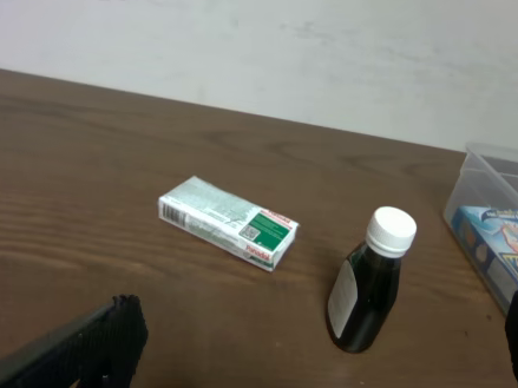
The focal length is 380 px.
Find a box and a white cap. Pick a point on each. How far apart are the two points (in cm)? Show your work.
Box: at (249, 230), depth ≈ 33.5 cm
White cap: at (391, 230), depth ≈ 24.3 cm
Offset across the image ≈ 10.6 cm
Depth offset = 33.5 − 24.3 = 9.2 cm
Total distance = √(offset across the image² + depth offset²) = √(10.6² + 9.2²) = 14.0 cm
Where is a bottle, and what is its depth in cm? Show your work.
Pixel: (365, 289)
Opposite edges: (341, 268), (396, 289)
Span in the image = √((396 − 341)² + (289 − 268)²) = 59 px
True span ≈ 4.2 cm
Distance = focal length × true span ÷ span in the image = 380 × 4.2 ÷ 59 = 27.1 cm
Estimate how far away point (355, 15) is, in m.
0.54
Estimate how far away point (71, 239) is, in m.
0.32
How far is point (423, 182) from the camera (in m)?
0.56
